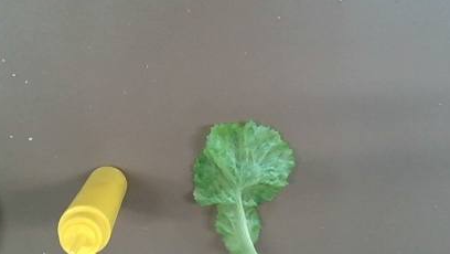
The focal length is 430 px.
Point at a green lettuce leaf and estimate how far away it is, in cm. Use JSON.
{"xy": [245, 162], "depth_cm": 49.9}
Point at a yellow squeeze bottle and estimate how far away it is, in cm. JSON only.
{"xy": [86, 224], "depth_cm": 36.8}
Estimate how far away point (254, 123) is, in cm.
50.7
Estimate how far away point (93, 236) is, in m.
0.368
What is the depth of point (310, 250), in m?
0.539
